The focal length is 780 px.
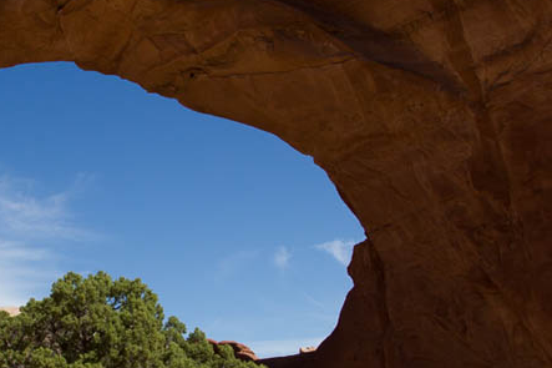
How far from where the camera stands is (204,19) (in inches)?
656

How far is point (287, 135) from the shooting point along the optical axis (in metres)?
18.3

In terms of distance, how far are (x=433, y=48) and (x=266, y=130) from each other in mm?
4249

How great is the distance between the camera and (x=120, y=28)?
1756cm

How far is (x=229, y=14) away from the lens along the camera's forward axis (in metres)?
16.4

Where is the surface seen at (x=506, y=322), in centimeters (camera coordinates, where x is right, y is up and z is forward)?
(448, -278, 1633)

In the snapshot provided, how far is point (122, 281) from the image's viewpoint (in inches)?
341

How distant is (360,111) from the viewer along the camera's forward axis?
16991 mm

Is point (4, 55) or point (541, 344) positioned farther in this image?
point (4, 55)

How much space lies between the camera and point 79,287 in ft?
27.4

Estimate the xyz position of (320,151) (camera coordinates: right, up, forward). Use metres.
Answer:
(0.95, 0.70, 18.17)

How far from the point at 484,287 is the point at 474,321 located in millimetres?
792

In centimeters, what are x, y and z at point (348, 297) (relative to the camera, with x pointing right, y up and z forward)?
(184, -299, 2095)

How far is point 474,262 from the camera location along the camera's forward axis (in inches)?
656

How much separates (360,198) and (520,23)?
509 centimetres

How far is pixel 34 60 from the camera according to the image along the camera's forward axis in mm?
19380

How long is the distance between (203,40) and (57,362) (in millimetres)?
10620

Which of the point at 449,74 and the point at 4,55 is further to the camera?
the point at 4,55

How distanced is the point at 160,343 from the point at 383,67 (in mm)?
9523

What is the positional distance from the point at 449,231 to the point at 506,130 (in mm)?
2494
